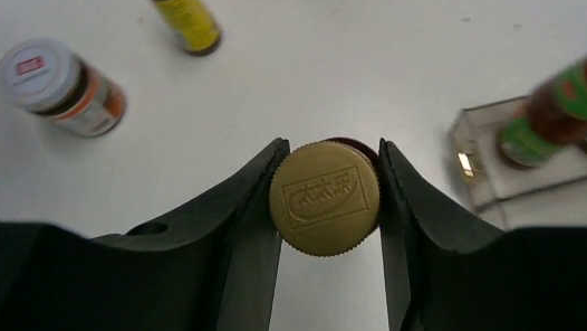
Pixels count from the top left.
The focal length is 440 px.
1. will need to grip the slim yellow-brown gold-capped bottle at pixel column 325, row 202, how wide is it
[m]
0.027 m
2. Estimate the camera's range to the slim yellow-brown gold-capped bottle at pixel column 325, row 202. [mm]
107 mm
